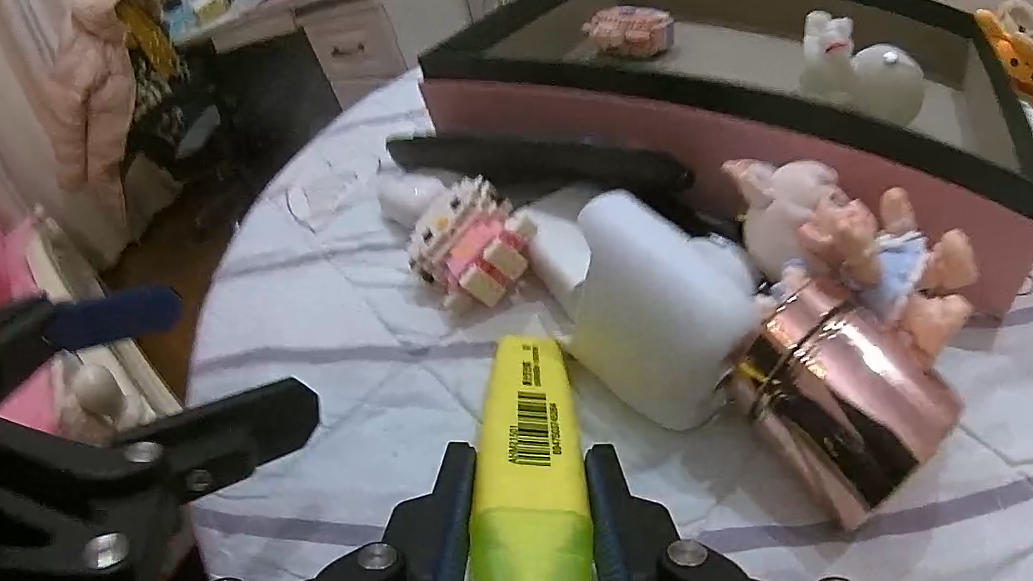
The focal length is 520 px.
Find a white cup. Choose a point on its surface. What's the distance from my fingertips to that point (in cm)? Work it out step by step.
Where the fingertips would meet: at (530, 473), depth ≈ 12.9 cm
White cup: at (662, 309), depth ≈ 12.4 cm
Ahead = object depth − fingertip depth = 12.4 − 12.9 = -0.5 cm
Right of the fingertips ≈ 3.3 cm
Down from the fingertips ≈ -4.2 cm
Straight-line distance = √(ahead² + right² + down²) = √((-0.5)² + 3.3² + (-4.2)²) = 5.4 cm
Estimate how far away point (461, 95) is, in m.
0.227
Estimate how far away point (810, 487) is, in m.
0.111
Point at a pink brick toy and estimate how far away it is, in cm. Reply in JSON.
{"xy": [631, 29], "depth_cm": 27.7}
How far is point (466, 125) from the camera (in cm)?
24.1
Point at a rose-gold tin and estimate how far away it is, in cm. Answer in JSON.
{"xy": [854, 402], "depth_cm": 9.8}
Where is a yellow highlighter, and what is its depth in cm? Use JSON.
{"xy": [527, 476], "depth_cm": 10.5}
